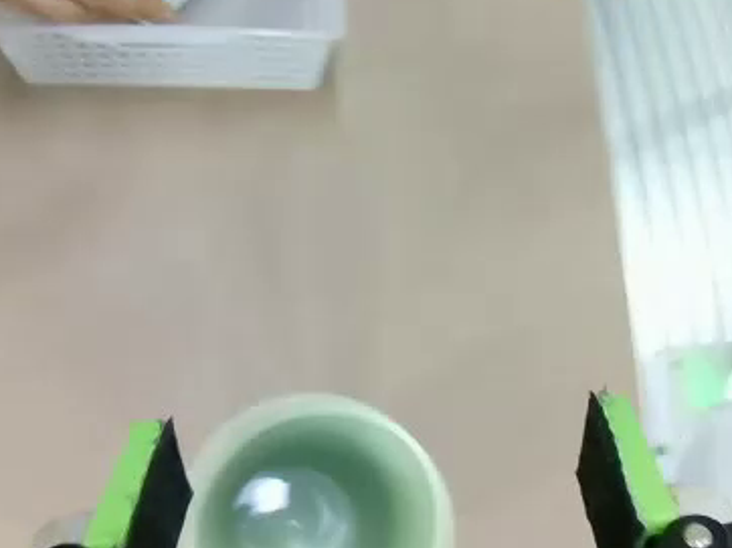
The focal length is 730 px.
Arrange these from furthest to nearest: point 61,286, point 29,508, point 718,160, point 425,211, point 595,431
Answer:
point 718,160 → point 425,211 → point 61,286 → point 29,508 → point 595,431

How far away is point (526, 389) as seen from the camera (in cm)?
42.3

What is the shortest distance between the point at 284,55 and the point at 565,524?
319mm

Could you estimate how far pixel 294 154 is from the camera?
444 mm

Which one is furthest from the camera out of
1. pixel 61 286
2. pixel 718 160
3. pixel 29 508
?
pixel 718 160

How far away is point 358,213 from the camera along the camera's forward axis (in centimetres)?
44.0

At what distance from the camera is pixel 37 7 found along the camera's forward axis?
34.8 cm

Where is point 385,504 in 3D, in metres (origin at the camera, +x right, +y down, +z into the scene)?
(0.008, 0.089, 0.274)

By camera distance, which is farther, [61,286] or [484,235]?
[484,235]

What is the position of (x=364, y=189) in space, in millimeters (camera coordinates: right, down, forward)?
(0, -52, 445)

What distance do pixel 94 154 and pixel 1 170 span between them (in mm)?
61

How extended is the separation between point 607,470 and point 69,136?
1.296 feet

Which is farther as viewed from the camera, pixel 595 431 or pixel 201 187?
pixel 201 187

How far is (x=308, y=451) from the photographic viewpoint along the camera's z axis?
0.918 feet

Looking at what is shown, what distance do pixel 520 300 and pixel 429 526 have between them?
0.221 meters

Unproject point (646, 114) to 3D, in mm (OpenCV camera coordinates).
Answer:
(269, -148, 654)

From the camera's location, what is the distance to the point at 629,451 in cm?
12.5

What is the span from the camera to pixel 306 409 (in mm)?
247

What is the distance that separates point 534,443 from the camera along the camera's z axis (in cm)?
41.4

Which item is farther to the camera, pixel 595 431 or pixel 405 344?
pixel 405 344

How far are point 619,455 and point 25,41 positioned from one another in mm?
386

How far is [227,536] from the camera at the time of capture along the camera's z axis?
0.872ft
